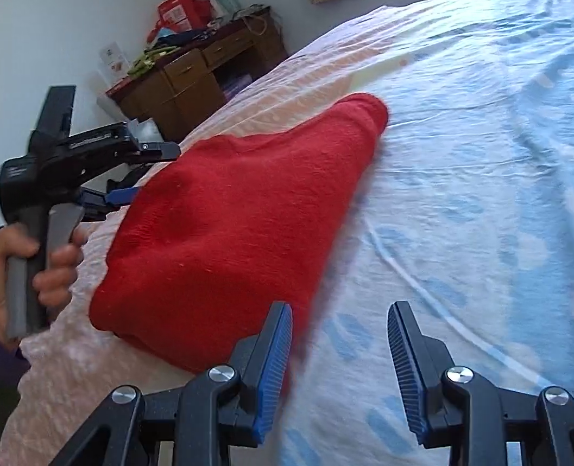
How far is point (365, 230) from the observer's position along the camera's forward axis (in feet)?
0.757

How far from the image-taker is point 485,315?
0.142 metres

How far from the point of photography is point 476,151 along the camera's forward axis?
234 mm

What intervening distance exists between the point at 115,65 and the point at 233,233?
2.053 m

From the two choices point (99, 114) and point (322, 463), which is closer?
point (322, 463)

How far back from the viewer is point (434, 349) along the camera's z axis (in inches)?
3.36

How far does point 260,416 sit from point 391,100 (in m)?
0.381

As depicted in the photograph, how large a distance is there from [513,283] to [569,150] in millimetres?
136

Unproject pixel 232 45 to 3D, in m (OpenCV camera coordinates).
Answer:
(-0.381, -1.175, 1.868)

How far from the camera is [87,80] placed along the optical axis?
166.5cm

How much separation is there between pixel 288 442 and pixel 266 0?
264.7cm

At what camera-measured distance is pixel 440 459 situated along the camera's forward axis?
106 millimetres

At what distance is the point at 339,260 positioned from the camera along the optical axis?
222 millimetres

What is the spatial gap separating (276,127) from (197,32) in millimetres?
1671

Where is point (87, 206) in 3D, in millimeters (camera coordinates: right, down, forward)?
(-183, -22, 265)

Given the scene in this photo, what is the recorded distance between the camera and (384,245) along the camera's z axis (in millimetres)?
212

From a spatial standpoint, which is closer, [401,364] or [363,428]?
[401,364]

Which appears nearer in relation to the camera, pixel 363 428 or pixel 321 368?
pixel 363 428

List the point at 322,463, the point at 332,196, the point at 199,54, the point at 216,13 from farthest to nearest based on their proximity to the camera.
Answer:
the point at 216,13 > the point at 199,54 > the point at 332,196 > the point at 322,463

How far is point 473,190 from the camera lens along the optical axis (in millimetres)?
208

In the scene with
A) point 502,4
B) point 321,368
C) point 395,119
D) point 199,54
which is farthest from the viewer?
point 199,54

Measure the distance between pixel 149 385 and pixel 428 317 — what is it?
197 millimetres

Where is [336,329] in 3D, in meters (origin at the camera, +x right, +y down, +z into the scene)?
(0.027, 0.055, 0.182)
